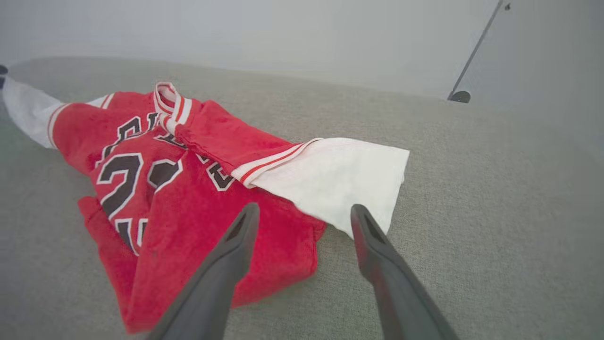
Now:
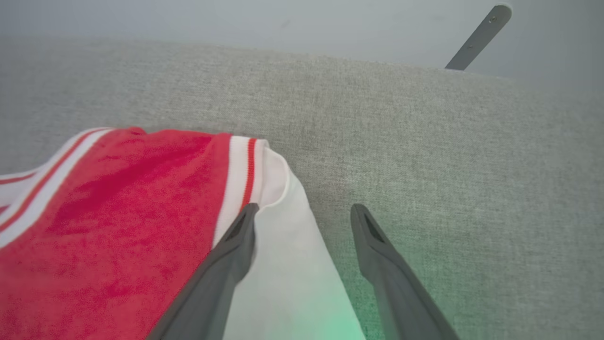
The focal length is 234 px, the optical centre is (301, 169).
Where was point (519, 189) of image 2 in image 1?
[480, 120]
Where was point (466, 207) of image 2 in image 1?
[453, 121]
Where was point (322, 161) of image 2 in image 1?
[387, 102]
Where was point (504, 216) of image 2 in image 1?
[472, 126]
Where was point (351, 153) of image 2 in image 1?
[399, 101]
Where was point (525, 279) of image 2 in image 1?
[485, 144]
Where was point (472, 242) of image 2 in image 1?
[457, 130]
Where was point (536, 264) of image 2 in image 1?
[491, 142]
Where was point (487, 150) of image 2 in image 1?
[462, 108]
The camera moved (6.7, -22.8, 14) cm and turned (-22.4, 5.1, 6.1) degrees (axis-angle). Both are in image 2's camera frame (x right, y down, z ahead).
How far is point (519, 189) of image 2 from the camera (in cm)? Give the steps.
Same point in image 1: (480, 120)
Lens distortion: too large to triangulate
Depth ~ 14.8 cm
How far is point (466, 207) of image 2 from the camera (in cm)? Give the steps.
Same point in image 1: (453, 121)
Lens distortion: small
Without the rotation = (453, 121) rotated by (22.4, -5.1, -6.1) degrees = (438, -1)
Disparity in y = -1 - 207 = -208 px
Pixels from centre = -1 - 169 = -170 px
Depth = (focal length * move down - pixels from centre * move ahead) / disparity = (234 * (-22.8) - (-170) * 14) / (-208) = (-5335.2 - (-2380)) / (-208) = -2955.2 / (-208) = 14.2 cm
